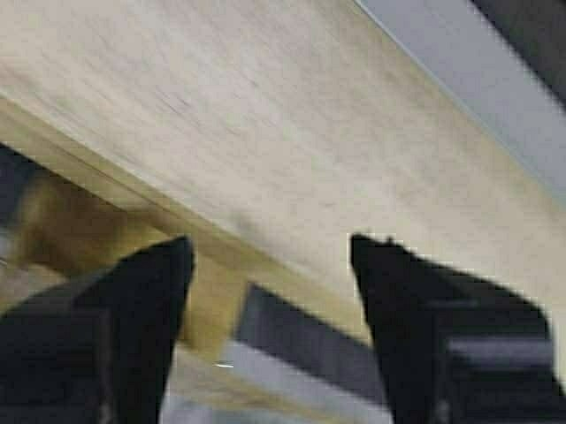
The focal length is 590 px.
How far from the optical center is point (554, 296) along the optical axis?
3.482ft

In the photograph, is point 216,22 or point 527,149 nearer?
point 216,22

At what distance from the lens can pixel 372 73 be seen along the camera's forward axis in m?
0.898

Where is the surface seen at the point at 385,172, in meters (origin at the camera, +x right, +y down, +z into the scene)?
(0.147, -0.079, 0.842)

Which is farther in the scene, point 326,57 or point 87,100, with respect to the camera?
point 326,57

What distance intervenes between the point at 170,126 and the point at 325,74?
0.944ft

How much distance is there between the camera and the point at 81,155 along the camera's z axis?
561 mm

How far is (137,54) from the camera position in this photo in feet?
2.026

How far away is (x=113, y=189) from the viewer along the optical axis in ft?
1.955

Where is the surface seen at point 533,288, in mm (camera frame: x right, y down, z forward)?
(438, 107, 1019)

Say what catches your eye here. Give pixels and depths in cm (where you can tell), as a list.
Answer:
- table [265, 123]: 71.5 cm
- tan chair [66, 226]

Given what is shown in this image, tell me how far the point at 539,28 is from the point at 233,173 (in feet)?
2.227

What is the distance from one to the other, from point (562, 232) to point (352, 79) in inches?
23.81

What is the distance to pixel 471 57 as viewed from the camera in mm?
1073

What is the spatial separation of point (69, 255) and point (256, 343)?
2.191ft

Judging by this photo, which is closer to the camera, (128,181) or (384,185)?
(128,181)

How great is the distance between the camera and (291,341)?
59.96 inches

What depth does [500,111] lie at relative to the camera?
112.2cm
